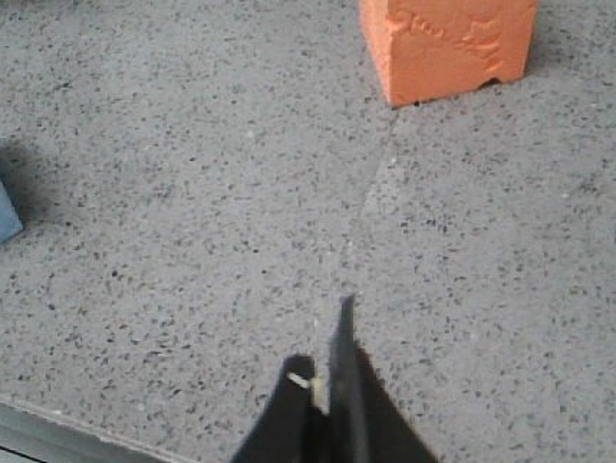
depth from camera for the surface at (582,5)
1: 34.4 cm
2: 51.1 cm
1
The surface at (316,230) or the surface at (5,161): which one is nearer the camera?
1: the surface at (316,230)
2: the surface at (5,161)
1
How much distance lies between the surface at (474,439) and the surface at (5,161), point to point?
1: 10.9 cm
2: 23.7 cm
2
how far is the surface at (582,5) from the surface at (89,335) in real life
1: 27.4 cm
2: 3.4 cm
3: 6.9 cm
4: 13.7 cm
1
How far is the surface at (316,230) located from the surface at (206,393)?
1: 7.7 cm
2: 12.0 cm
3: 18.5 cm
1
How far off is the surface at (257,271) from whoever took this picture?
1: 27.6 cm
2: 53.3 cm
1
